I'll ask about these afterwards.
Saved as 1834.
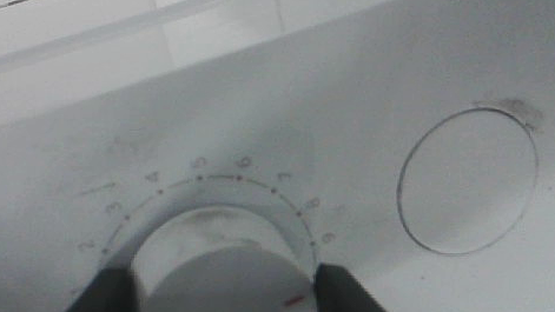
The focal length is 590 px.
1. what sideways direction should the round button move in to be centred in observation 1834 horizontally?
left
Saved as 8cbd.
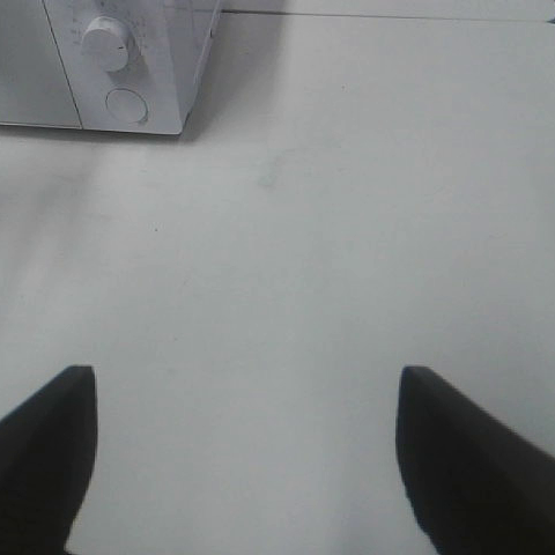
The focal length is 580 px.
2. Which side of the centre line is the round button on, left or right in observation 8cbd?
left
